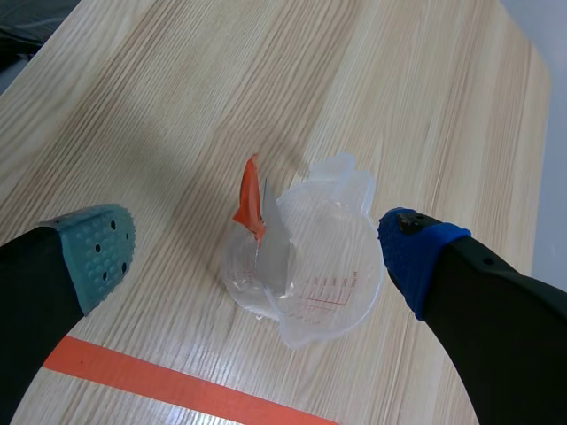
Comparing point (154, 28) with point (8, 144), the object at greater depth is point (154, 28).
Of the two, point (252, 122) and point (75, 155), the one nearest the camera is point (75, 155).
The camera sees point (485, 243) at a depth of 44 cm.
